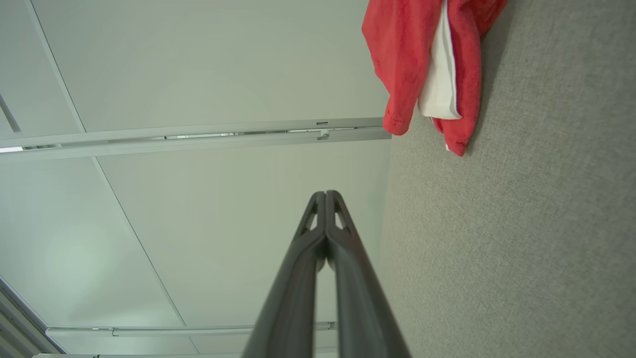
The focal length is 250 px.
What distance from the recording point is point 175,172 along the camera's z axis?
0.480 m

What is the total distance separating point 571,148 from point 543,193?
0.029 meters

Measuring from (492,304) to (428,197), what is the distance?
115 mm

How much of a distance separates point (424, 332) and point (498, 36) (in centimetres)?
32.8

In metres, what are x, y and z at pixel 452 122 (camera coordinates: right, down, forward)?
(0.103, -0.041, 0.189)

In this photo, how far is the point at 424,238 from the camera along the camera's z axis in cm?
28.6

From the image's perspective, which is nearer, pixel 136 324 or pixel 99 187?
pixel 99 187

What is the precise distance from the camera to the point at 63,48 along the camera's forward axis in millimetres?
372

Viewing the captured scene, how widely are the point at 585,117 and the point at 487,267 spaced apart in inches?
4.81

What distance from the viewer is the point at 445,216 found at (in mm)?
236

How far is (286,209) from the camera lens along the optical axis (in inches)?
21.09

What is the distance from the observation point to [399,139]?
0.351 metres

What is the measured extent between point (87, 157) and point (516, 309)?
0.683 m

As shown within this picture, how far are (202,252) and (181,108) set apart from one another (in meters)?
0.353

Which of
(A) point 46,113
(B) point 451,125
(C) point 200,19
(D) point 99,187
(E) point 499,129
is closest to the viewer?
(E) point 499,129

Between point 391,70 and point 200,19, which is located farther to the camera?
point 200,19

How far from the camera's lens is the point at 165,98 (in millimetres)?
417

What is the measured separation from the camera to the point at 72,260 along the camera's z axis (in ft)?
2.050

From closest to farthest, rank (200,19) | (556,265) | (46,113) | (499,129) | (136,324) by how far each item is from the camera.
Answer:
(556,265), (499,129), (200,19), (46,113), (136,324)

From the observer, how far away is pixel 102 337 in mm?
853

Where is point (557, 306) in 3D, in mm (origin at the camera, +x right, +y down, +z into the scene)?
(135, 74, 132)

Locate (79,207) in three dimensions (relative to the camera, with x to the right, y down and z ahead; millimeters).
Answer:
(-573, 77, 559)

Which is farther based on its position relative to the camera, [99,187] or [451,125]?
[99,187]
